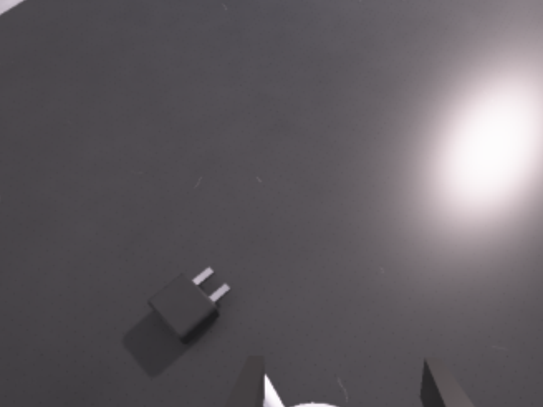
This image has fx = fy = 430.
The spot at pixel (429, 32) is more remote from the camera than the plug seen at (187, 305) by 9 inches.
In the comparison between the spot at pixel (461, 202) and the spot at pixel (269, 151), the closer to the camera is the spot at pixel (461, 202).
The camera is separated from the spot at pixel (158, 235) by 16 inches.
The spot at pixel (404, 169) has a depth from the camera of 17 inches.
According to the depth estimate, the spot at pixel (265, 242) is 16 inches from the camera.
